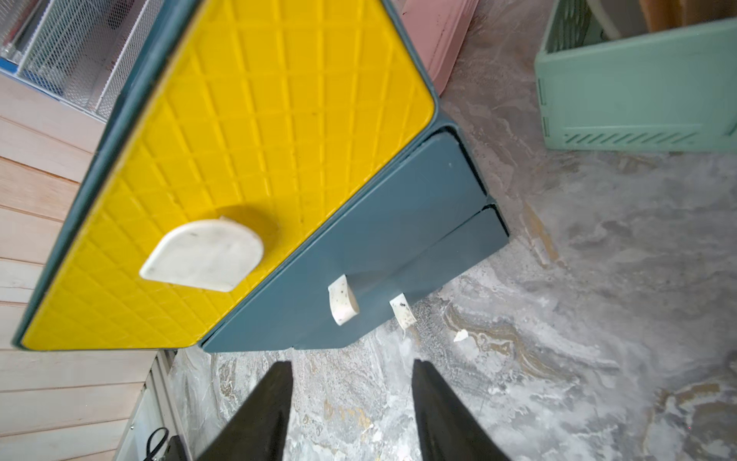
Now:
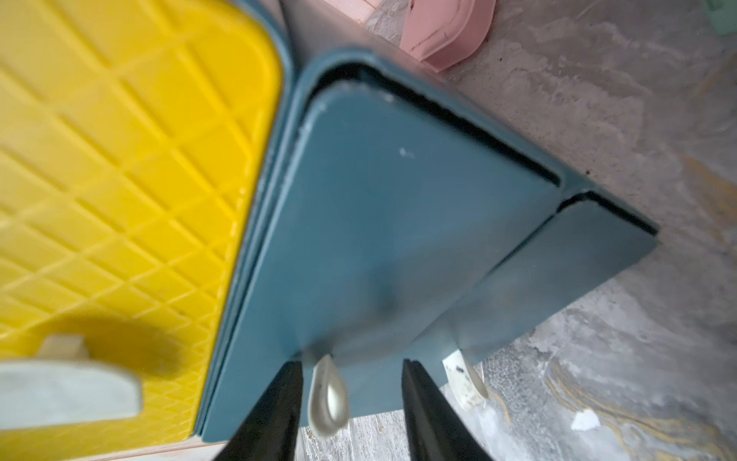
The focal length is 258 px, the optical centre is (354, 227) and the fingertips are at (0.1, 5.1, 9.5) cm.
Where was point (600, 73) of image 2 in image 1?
[497, 146]
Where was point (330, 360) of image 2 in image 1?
[345, 279]
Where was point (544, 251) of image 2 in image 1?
[468, 232]
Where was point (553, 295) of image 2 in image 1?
[457, 264]
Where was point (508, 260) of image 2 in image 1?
[453, 233]
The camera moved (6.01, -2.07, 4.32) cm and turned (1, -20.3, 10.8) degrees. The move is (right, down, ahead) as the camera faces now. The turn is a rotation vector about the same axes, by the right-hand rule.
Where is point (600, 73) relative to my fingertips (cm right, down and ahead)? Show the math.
Match in image 1: (497, 146)
Lens distortion: small, but non-square pixels can throw off triangulation
Estimated depth ≈ 13.1 cm
Right of the camera ≈ 12.6 cm
Down from the camera ≈ -7.3 cm
Offset = (right, down, depth) − fingertips = (12.6, -7.3, 13.1) − (0.1, 5.1, 9.5) = (12.5, -12.4, 3.6) cm
Between the fingers? no
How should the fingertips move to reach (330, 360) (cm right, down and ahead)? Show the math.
Match in image 1: (345, 279)
Lens distortion: small
Corrected for the turn = (345, 279) rotated by (-1, 20.3, -10.8) degrees = (450, 279)
Shift in x = 450 − 330 = 120 px
Pixels from centre = 450 − 354 = 96 px
Depth = (focal length × move right − pixels from centre × move ahead) ÷ shift = (258 × 6.01 − 96 × 4.32) ÷ 120 = (1550.58 − 414.72) ÷ 120 = 1135.86 ÷ 120 = 9.5 cm
Right of the camera ≈ -0.9 cm
Down from the camera ≈ 4.6 cm
Offset = (right, down, depth) − fingertips = (-0.9, 4.6, 9.5) − (0.1, 5.1, 9.5) = (-1.0, -0.5, 0.0) cm
Between the fingers? yes
